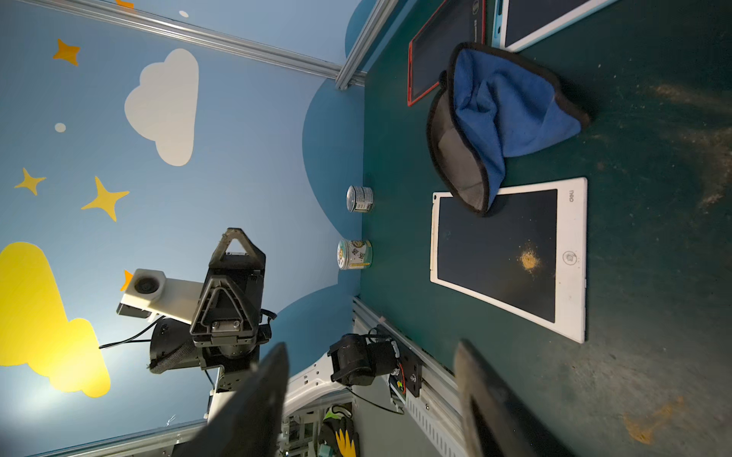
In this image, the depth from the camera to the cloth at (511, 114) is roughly 0.325m.
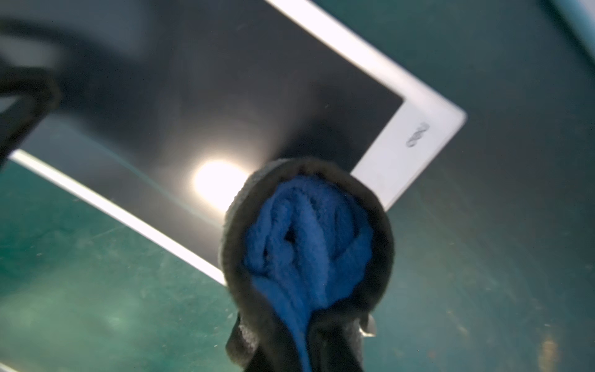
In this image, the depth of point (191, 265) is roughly 0.143m.
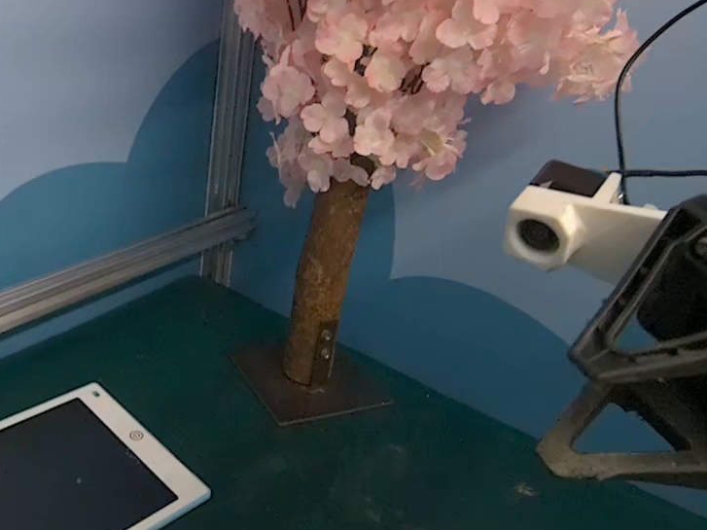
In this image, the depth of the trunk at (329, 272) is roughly 0.668m.
